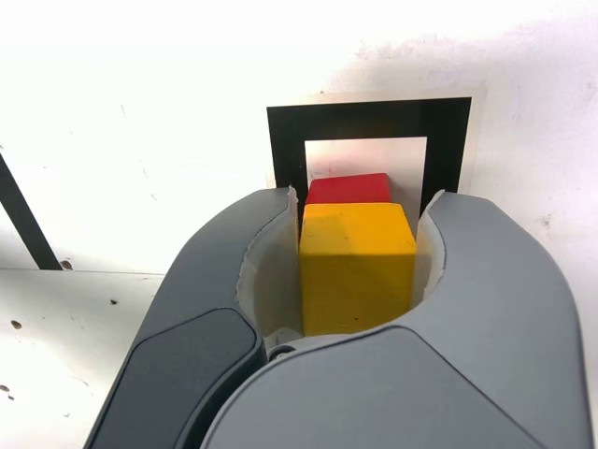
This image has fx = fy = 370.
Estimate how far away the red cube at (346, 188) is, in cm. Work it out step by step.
Real span ≈ 4.0 cm
Opposite edges: (309, 189), (389, 187)
Span in pixels = sqrt((389 - 309)^2 + (189 - 187)^2) = 80 px
Distance = focal length * real span / span in pixels = 370 * 4.0 / 80 = 18.5 cm
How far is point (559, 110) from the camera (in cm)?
16.5
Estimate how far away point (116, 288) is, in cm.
26.8
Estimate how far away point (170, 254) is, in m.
0.244
